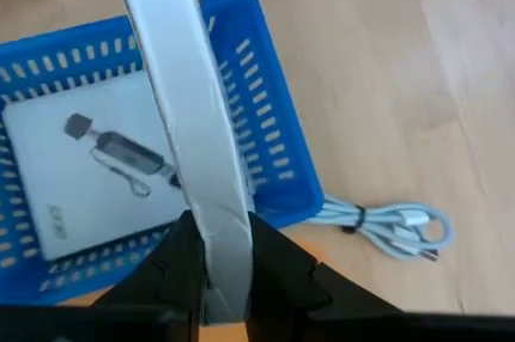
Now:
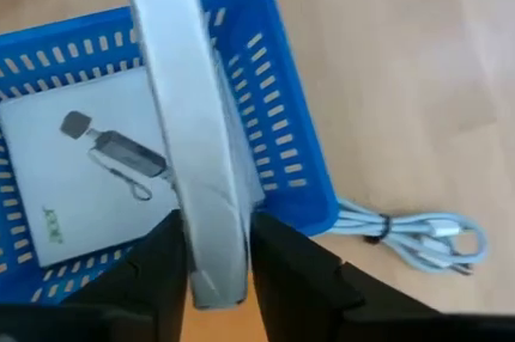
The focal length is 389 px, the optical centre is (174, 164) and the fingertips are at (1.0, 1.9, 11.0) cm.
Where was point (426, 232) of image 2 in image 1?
[397, 222]
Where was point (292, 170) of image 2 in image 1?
[280, 164]
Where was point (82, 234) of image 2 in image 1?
[84, 230]
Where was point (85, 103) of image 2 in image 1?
[86, 106]
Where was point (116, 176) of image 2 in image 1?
[116, 174]
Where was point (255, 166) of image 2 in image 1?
[246, 163]
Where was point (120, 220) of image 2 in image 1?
[120, 215]
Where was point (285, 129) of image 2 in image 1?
[273, 127]
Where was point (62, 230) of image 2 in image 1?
[66, 225]
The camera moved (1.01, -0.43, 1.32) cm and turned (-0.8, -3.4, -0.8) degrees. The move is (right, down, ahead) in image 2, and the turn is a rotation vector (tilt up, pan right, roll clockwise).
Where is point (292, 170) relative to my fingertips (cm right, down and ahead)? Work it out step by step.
Match in image 1: (280, 164)
Lens distortion: small
Without the rotation = (280, 164) rotated by (0.8, 3.4, 0.8) degrees = (305, 160)
Parallax in x = 305 - 292 = 13 px
Pixels from centre = 305 - 174 = 131 px
Depth = (focal length × move right - pixels from centre × move ahead) / parallax = (389 × 1.01 - 131 × 1.32) / 13 = (392.89 - 172.92) / 13 = 219.97 / 13 = 16.9 cm
Right of the camera = (x - centre x) × depth / focal length = (292 - 174) × 16.9 / 389 = 5.1 cm
Down from the camera = (y - centre y) × depth / focal length = (170 - 164) × 16.9 / 389 = 0.3 cm
From the fingertips = (right, down, depth) - fingertips = (5.1, 0.3, 16.9) - (1.0, 1.9, 11.0) = (4.1, -1.6, 5.9) cm
Between the fingers? no
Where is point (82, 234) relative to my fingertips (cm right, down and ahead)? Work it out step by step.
Match in image 1: (84, 230)
Lens distortion: small
Without the rotation = (84, 230) rotated by (0.8, 3.4, 0.8) degrees = (107, 223)
Parallax in x = 107 - 82 = 25 px
Pixels from centre = 107 - 174 = -67 px
Depth = (focal length × move right - pixels from centre × move ahead) / parallax = (389 × 1.01 - (-67) × 1.32) / 25 = (392.89 - (-88.44)) / 25 = 481.33 / 25 = 19.3 cm
Right of the camera = (x - centre x) × depth / focal length = (82 - 174) × 19.3 / 389 = -4.6 cm
Down from the camera = (y - centre y) × depth / focal length = (234 - 164) × 19.3 / 389 = 3.5 cm
From the fingertips = (right, down, depth) - fingertips = (-4.6, 3.5, 19.3) - (1.0, 1.9, 11.0) = (-5.6, 1.6, 8.3) cm
Between the fingers? no
